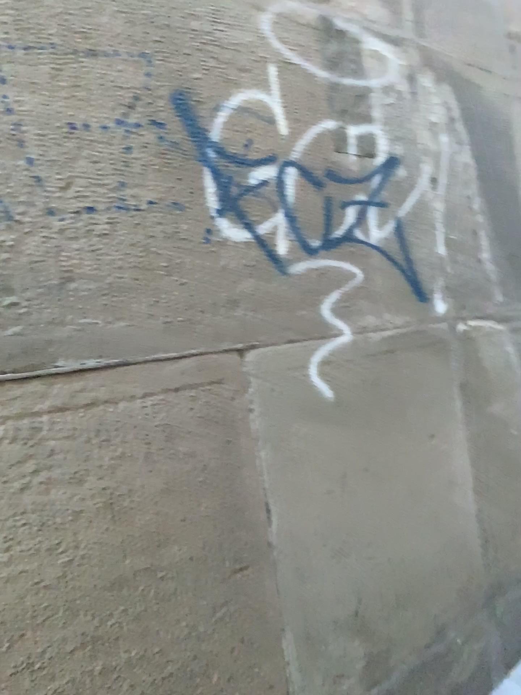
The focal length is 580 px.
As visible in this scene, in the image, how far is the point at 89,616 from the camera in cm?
103

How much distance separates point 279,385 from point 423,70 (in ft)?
4.10

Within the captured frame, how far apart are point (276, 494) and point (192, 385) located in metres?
0.35

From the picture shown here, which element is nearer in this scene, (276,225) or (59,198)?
(59,198)

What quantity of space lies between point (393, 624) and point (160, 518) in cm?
81

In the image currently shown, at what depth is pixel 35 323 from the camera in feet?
3.36

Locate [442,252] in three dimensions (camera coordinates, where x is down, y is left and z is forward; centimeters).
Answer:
(-29, -60, 190)

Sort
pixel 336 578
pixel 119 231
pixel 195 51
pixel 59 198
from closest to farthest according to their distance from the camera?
pixel 59 198, pixel 119 231, pixel 195 51, pixel 336 578

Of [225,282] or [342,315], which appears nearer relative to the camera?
[225,282]

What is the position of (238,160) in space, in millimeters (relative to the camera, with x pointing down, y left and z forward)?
(-422, 48, 1360)

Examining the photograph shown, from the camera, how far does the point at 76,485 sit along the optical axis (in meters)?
1.04

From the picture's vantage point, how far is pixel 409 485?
65.4 inches

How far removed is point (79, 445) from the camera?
41.4 inches

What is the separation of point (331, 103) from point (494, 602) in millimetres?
1571

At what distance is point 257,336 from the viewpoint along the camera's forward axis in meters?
1.37

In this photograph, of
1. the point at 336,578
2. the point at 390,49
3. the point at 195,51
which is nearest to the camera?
the point at 195,51

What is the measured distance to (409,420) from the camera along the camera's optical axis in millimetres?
1677

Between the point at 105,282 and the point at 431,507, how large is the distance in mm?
1171

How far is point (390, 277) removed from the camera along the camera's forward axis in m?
1.70

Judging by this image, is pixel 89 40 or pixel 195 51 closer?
pixel 89 40

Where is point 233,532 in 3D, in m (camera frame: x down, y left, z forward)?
(0.42, 0.06, 1.25)

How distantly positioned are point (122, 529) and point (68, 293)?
451mm

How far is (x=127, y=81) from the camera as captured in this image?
120cm
